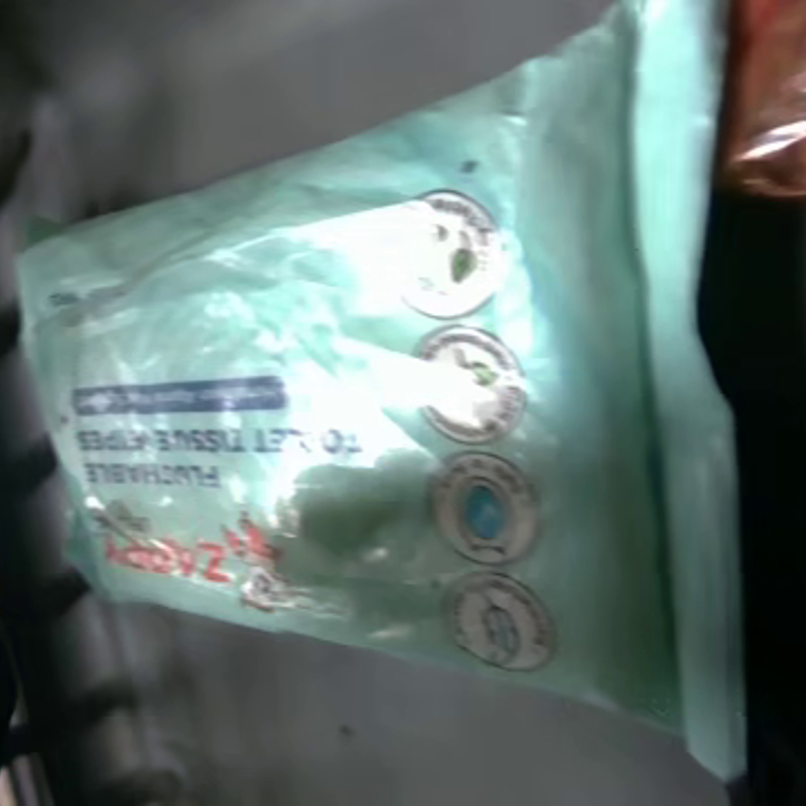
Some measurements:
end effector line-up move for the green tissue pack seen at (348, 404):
right by 0 centimetres / up by 3 centimetres
